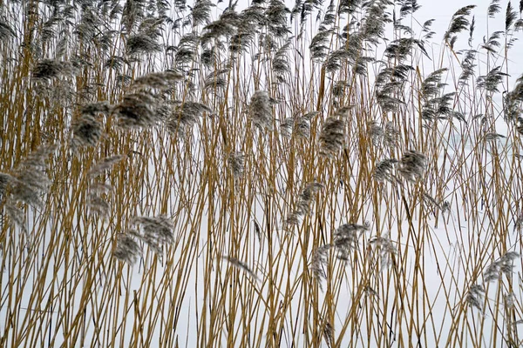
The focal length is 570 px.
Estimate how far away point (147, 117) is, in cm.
215.1
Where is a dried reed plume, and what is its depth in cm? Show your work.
Position in the image: (158, 80)
Edges: (132, 83), (182, 76)
Apparent size = sqrt((182 - 132)**2 + (83 - 76)**2) = 50 px
Real size ~ 19.0 cm
Distance = focal length * real size / apparent size = 570 * 19.0 / 50 = 216.6 cm
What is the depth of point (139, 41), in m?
3.06
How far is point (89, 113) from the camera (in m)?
2.25
